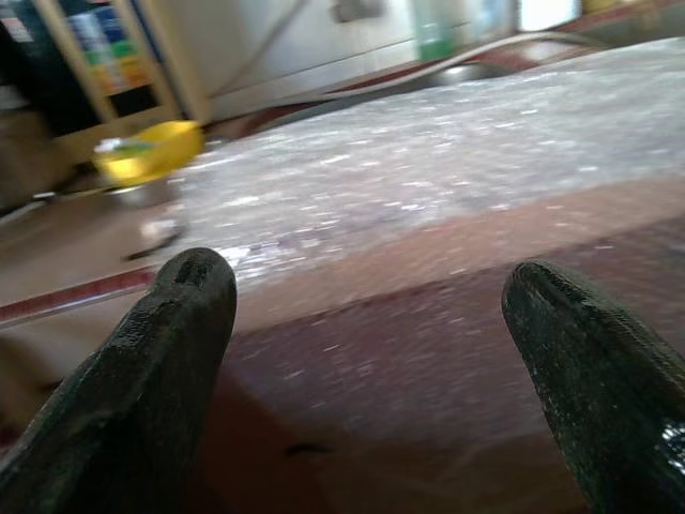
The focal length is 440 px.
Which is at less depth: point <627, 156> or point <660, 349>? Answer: point <660, 349>
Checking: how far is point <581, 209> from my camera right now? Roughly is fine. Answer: about 29 cm
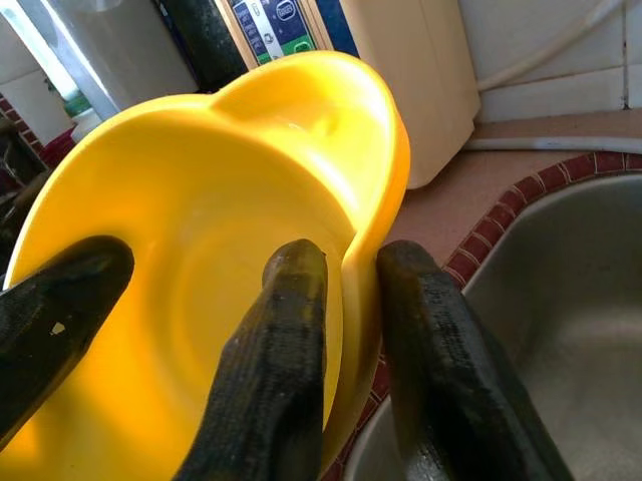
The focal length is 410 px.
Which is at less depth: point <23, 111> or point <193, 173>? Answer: point <193, 173>
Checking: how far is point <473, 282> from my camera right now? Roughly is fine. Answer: about 26 cm
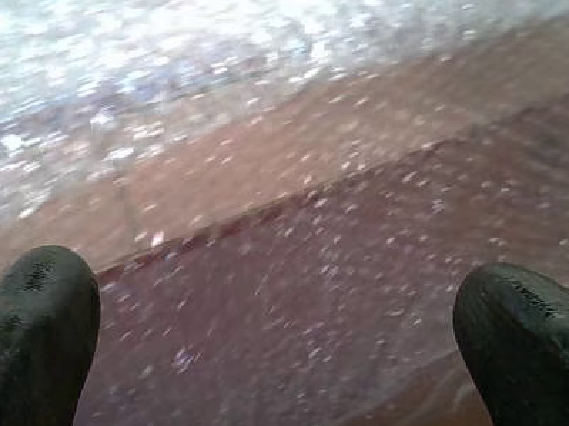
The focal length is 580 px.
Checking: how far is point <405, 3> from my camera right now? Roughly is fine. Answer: about 23 cm
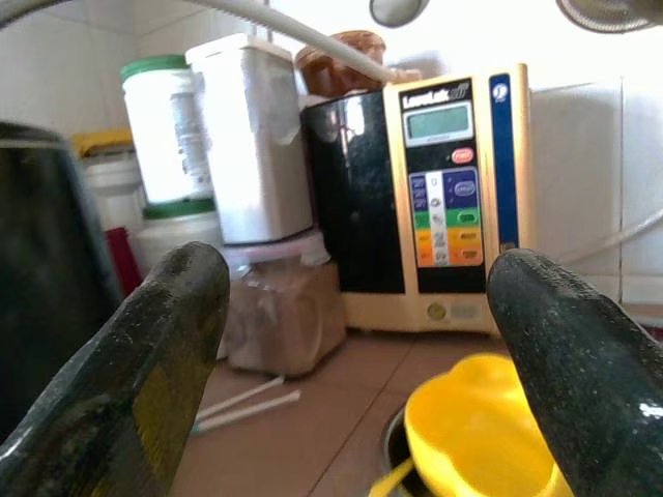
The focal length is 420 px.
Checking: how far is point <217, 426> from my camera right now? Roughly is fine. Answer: about 38 cm
